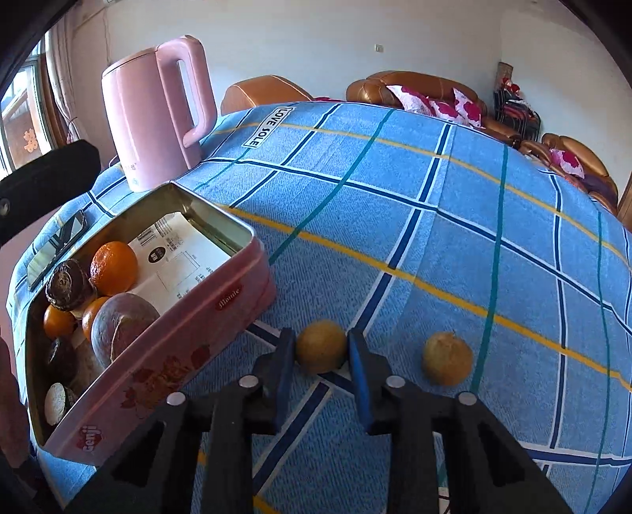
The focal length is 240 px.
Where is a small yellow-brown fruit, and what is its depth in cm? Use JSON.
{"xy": [321, 351], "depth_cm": 10.8}
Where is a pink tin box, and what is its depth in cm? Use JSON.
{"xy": [190, 332], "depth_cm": 10.2}
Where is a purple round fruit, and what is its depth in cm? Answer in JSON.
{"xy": [123, 320], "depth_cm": 8.6}
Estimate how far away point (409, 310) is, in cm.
13.6
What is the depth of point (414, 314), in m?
0.13
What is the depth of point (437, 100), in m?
1.84
